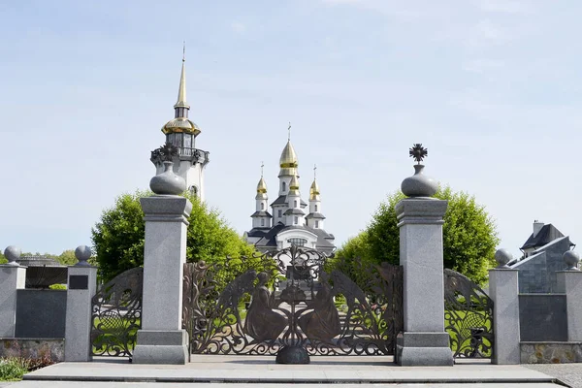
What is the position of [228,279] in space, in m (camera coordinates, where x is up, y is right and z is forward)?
(-1.76, -1.28, 12.24)

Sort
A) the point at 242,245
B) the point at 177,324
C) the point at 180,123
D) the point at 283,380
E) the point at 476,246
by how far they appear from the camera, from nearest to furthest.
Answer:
the point at 283,380 → the point at 177,324 → the point at 476,246 → the point at 242,245 → the point at 180,123

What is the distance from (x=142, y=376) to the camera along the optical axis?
9.52 m

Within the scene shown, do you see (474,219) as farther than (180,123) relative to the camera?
No

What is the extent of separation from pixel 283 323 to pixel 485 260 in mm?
26621

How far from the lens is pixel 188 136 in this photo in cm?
7800

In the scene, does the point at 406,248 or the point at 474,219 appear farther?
the point at 474,219

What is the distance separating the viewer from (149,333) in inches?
437

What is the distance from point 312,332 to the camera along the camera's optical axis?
11.6m

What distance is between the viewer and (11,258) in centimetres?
1204

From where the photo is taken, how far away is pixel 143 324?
11.2 m

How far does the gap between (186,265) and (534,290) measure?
18.1 meters

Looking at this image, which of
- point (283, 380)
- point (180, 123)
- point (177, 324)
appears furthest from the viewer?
point (180, 123)

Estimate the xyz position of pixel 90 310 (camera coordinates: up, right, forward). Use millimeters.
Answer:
(-2237, -3833, 11453)

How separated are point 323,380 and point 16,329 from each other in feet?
21.0

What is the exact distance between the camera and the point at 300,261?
476 inches

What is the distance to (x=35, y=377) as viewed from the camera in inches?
374

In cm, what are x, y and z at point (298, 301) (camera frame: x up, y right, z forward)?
(-207, 14, 1158)

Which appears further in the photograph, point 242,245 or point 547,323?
point 242,245

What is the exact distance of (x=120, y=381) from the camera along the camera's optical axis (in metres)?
9.45

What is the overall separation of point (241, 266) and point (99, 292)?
9.13 feet

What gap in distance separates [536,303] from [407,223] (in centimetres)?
301

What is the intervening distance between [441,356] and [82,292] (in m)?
6.85
